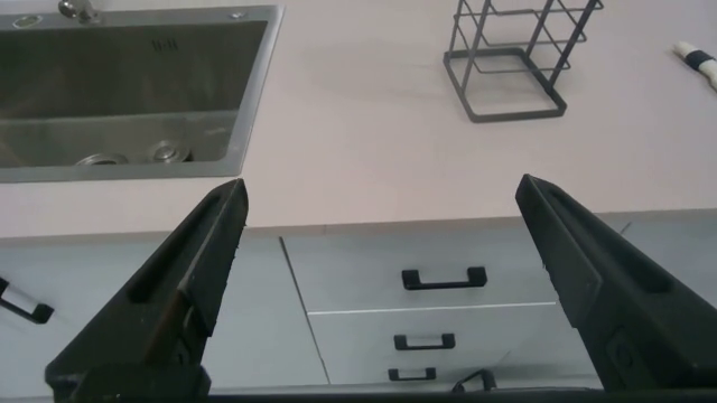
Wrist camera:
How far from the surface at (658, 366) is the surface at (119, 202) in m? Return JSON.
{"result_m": 0.425}
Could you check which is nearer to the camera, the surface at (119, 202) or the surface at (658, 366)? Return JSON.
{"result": "surface at (658, 366)"}
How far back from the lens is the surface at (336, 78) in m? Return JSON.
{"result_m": 0.523}
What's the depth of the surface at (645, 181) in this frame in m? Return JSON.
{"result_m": 0.389}
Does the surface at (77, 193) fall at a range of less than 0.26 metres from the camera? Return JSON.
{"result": false}
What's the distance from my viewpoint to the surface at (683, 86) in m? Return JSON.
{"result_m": 0.514}
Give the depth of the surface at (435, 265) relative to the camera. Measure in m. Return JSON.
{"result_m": 0.449}
